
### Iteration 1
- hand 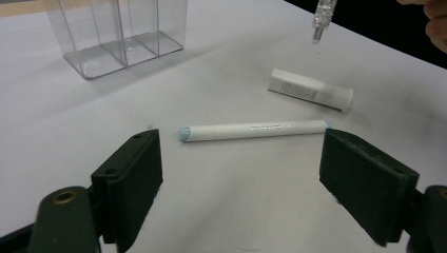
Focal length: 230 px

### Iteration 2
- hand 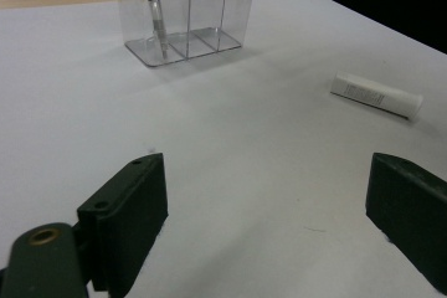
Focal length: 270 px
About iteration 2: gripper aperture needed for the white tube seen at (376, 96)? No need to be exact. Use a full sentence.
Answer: The estimated width of the white tube seen at (376, 96) is 24 mm.
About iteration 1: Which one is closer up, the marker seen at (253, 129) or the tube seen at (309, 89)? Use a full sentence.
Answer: The marker seen at (253, 129) and the tube seen at (309, 89) differ in depth, and the closer of them is the marker.
